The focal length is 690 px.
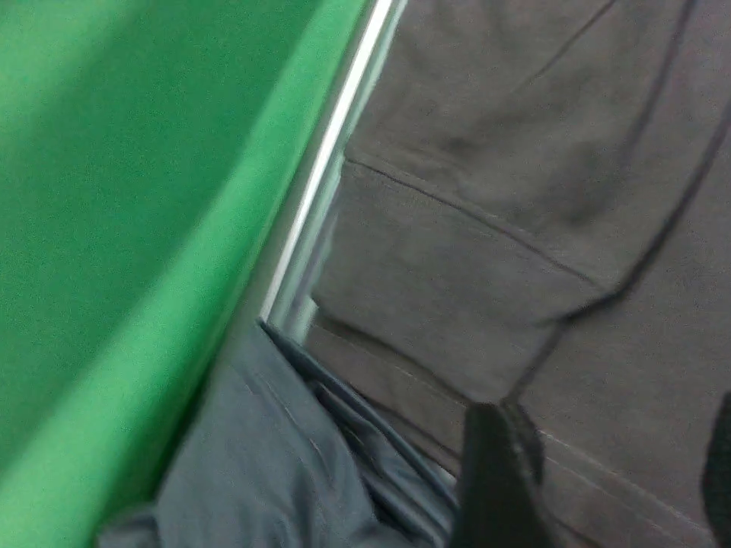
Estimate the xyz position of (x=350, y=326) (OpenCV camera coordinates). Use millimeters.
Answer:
(-5, 19, 243)

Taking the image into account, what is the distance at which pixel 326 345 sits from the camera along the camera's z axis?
0.246 m

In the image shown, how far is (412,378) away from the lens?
9.04 inches

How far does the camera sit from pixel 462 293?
0.223 m

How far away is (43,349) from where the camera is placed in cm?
20.9

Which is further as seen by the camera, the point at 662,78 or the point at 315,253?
the point at 315,253

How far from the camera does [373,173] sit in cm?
24.4

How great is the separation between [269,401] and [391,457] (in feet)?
0.140

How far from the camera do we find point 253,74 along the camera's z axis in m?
0.233

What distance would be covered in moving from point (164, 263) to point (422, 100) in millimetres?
104

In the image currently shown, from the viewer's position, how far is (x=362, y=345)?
240 millimetres

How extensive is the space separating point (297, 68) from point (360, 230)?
6.2 centimetres

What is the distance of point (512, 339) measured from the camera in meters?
0.215

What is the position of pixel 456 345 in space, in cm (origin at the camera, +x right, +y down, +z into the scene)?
(2.9, 2.3, 22.3)

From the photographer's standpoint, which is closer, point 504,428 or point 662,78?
point 504,428

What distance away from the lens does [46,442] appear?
223 millimetres

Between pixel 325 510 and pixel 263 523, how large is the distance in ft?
0.059

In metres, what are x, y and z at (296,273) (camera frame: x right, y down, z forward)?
(-0.026, 0.000, 0.257)

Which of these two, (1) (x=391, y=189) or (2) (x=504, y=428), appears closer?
(2) (x=504, y=428)

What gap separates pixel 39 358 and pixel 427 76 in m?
0.156

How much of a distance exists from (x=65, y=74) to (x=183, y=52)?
0.129 ft

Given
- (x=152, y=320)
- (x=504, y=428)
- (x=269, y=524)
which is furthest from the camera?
(x=152, y=320)

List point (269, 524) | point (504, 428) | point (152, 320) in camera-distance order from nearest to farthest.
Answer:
point (504, 428) → point (269, 524) → point (152, 320)
